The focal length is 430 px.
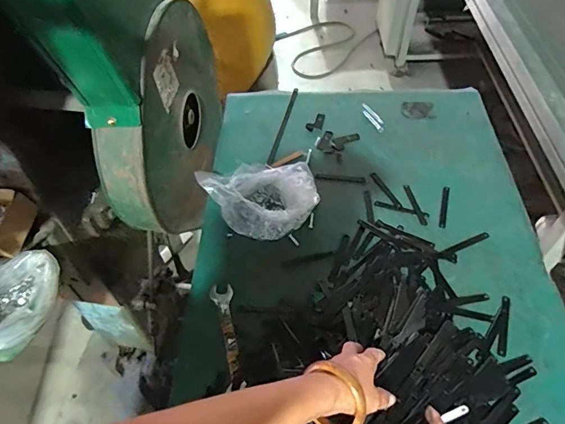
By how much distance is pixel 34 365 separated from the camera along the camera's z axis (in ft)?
5.13

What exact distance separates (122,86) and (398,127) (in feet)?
2.13

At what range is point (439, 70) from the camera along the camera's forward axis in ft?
8.26

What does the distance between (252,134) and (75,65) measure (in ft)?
1.70

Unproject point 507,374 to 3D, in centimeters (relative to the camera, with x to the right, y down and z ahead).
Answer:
(32.6, 23.6, 64.8)

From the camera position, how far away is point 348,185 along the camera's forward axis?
890 millimetres

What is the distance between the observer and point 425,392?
0.59 meters

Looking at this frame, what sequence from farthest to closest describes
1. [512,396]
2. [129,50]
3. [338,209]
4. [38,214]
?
[338,209], [38,214], [512,396], [129,50]

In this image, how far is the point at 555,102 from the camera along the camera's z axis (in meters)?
0.97

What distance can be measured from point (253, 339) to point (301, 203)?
25.3cm

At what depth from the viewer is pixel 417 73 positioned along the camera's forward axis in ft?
8.33

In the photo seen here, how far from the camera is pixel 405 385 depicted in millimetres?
597

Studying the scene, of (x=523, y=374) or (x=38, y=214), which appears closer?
(x=523, y=374)

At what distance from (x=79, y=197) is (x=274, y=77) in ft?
6.51

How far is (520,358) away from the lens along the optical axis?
26.28 inches

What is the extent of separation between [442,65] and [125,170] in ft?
7.76

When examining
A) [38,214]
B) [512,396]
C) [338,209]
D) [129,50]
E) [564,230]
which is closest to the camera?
[129,50]

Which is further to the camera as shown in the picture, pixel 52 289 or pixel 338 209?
pixel 338 209

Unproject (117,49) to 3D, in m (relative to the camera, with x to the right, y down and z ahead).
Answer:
(-0.216, -0.213, 0.544)

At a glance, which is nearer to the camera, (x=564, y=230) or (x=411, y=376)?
(x=411, y=376)

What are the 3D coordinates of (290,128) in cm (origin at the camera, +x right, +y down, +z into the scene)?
(1.7, -19.7, 100.2)

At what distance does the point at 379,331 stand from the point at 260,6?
2012 mm

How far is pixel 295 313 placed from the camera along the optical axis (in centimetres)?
71.0
